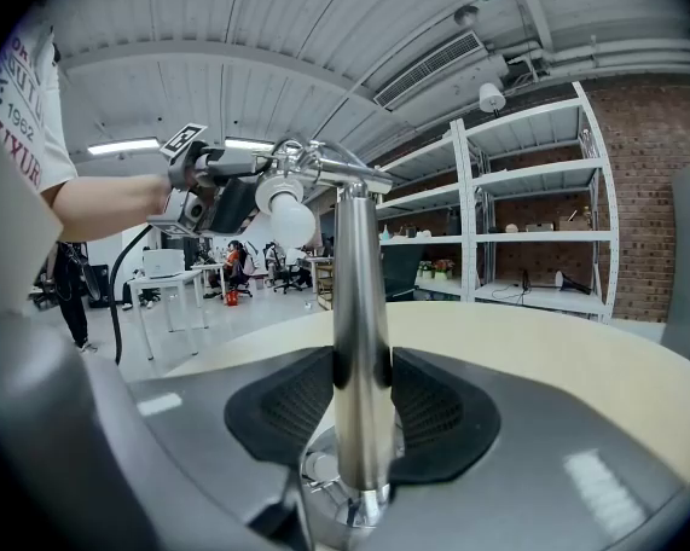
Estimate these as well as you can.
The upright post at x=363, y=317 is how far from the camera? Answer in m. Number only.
0.10
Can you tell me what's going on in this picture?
A wide-angle view shows a shiny metal pole standing between dark gripper jaws over a pale round table, with a white light bulb near its top, a person's arm reaching in with a device from the left, and a workspace with shelves and seated people behind.
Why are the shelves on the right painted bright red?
The shelves on the right are actually white, not red.
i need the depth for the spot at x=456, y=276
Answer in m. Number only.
1.69
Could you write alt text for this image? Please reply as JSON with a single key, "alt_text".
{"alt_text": "Fisheye view of a shiny metal pole between dark gripper jaws, with a white bulb near its top, a person's arm at left, and white shelves against a brick wall at right."}
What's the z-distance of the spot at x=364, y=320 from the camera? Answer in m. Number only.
0.10
